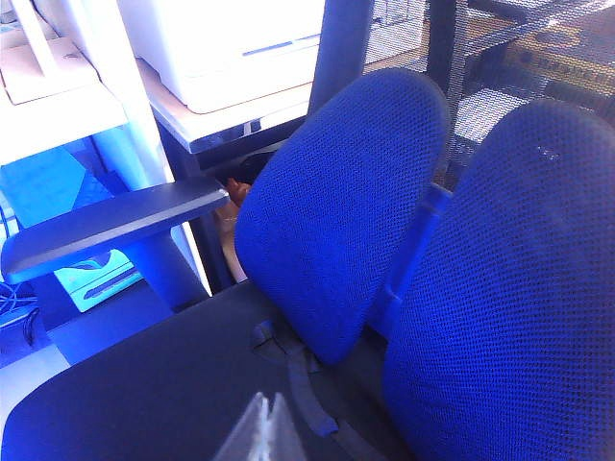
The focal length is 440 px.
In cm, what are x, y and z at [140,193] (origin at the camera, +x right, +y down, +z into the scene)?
(-21.8, -4.5, 55.4)

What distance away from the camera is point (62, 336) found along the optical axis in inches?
26.48

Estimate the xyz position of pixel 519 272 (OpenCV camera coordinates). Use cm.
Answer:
(13.2, 2.8, 28.0)

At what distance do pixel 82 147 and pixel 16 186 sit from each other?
0.489 feet

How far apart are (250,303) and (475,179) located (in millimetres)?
407

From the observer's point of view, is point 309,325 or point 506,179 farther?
point 309,325

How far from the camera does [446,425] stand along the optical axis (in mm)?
377

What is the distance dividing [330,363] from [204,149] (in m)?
0.315

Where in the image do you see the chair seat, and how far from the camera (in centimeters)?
(145, 385), 53.1 centimeters

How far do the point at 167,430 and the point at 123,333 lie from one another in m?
0.297

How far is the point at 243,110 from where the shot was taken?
0.604m

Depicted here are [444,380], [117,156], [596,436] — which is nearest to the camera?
[596,436]

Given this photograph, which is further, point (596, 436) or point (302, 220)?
point (302, 220)

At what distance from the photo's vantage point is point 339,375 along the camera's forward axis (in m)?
0.533

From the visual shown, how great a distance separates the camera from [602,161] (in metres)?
0.231

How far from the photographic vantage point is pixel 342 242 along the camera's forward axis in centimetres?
42.7

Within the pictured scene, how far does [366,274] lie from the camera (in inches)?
16.51

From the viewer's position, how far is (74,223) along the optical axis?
0.508m
